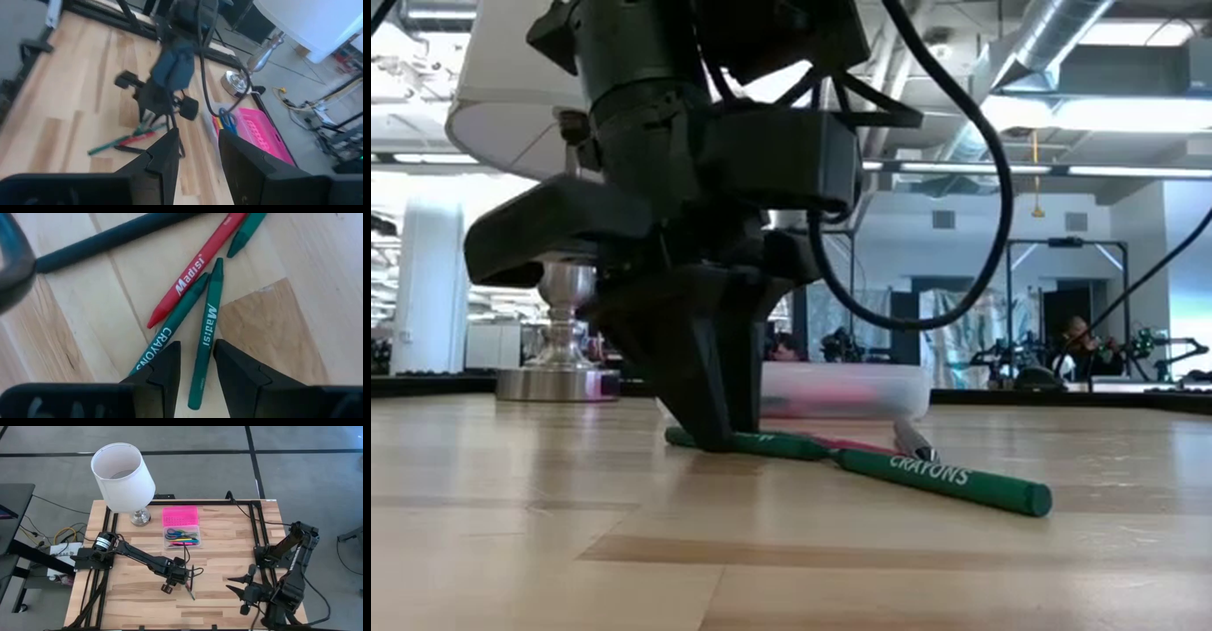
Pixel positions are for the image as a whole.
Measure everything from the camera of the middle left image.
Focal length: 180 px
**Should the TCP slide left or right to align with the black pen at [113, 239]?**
left

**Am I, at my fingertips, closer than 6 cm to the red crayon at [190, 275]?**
Yes

